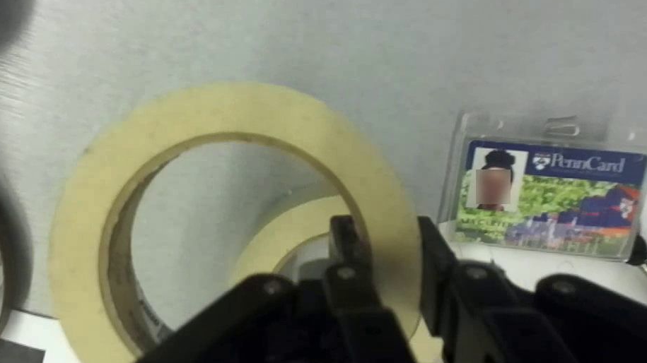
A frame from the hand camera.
How long is the ID card at 552,196 at its longest point?
A) 8.8 centimetres B) 1.4 centimetres C) 4.7 centimetres D) 2.5 centimetres
A)
Would you mind estimating how wide the ID card at 552,196 is?
A) 3.4 centimetres B) 5.4 centimetres
B)
Which sits in front relative to the camera, the ID card at 552,196 or the masking tape at 269,115?
A) the masking tape B) the ID card
A)
